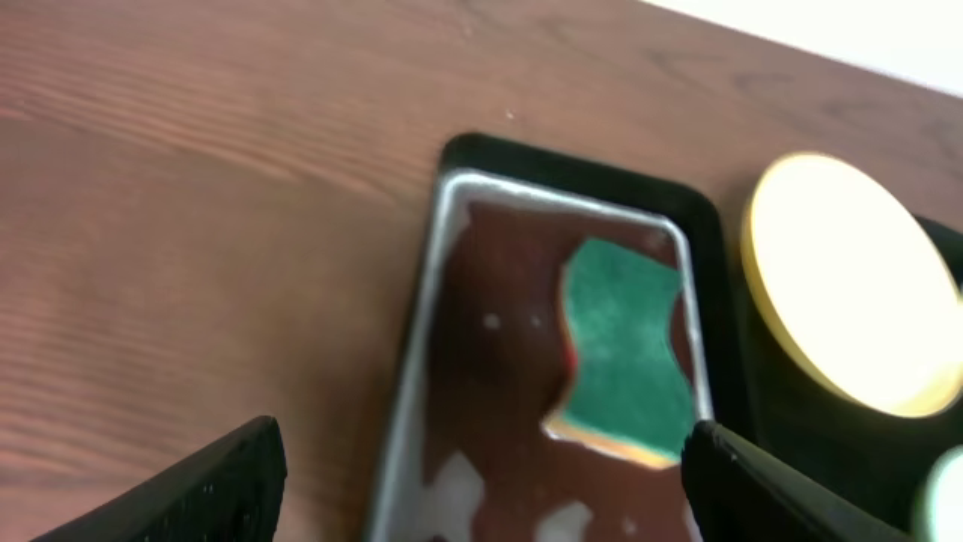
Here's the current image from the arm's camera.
My fingers vs the yellow plate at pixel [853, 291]: how far apart, left to right? In m, please. Use signs: + is right.
0.263
My fingers vs the wet green sponge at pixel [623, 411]: how far apart, left to right? In m, please. Count right as positive.
0.074
Along the line the hand is pointing, how far ahead of the fingertips does the wet green sponge lie? In m, please.
0.129
Along the approach direction, how far is the yellow plate past the fingertips? In m, please.
0.234
